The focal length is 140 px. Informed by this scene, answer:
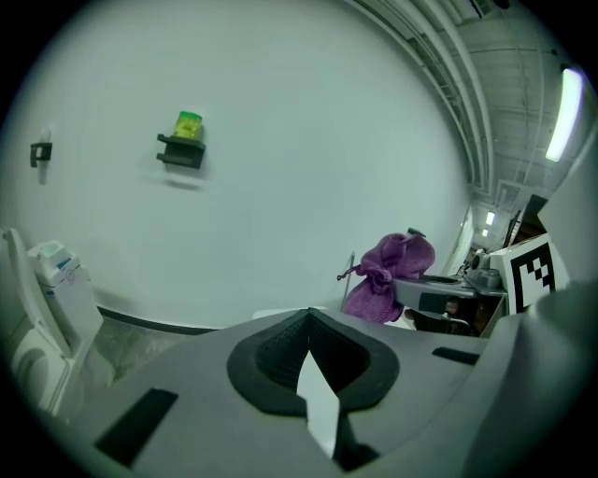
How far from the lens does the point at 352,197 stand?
0.796 metres

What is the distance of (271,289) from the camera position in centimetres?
81.8

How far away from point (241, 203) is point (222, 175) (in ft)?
0.467

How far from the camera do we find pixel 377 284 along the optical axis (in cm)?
16.3

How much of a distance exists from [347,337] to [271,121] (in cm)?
71.9

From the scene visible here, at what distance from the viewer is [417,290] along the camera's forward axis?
0.127 meters

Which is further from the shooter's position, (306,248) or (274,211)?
(306,248)

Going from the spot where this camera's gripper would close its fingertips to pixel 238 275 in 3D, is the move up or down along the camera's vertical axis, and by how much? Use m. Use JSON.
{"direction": "down", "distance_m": 0.139}

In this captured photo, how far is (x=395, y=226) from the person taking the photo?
3.533 feet

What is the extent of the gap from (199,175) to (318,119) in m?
0.586

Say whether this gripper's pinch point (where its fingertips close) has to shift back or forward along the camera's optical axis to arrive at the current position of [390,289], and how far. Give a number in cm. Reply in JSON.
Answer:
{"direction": "forward", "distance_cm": 4.6}

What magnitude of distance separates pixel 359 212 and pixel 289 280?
2.009 feet

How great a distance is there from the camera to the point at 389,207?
0.961 m

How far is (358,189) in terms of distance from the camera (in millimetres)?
794

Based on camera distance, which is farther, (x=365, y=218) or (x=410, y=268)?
(x=365, y=218)

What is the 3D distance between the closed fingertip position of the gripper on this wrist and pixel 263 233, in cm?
60.4

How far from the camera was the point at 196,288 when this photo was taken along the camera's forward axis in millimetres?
627

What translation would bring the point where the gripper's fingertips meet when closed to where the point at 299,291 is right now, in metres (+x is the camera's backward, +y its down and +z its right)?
(-0.803, 0.294, -0.043)

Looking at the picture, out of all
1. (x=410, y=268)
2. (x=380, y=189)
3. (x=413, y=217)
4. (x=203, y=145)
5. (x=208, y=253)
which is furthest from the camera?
(x=413, y=217)

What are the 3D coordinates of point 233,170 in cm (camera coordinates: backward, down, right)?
(-51.5, -28.8, -29.5)

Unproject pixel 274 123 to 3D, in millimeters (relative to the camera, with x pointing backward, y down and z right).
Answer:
(-498, -498, -130)

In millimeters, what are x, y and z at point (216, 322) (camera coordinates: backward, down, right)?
(-750, 534, -569)

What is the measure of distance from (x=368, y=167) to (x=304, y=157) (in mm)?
423

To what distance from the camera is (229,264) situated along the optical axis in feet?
2.157

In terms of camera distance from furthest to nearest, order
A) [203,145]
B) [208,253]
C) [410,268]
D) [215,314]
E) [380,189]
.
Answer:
1. [380,189]
2. [215,314]
3. [208,253]
4. [203,145]
5. [410,268]

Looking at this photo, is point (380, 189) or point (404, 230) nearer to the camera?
point (380, 189)

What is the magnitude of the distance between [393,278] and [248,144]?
2.152ft
